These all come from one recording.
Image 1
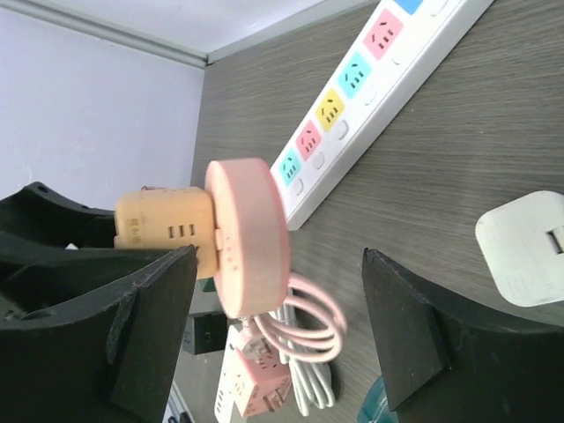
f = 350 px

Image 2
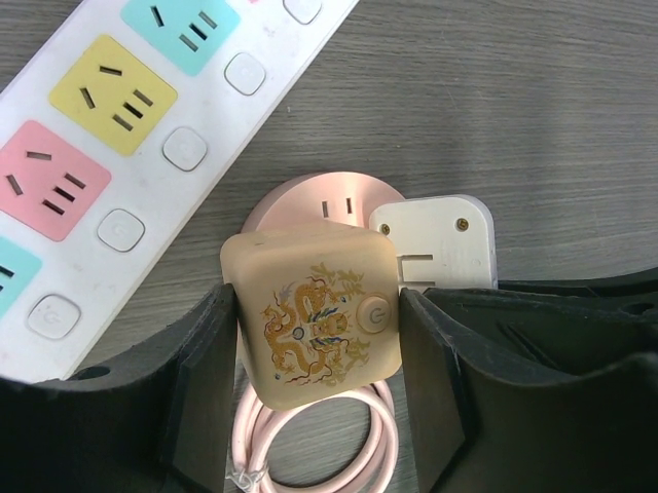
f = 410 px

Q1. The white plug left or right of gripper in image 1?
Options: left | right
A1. right

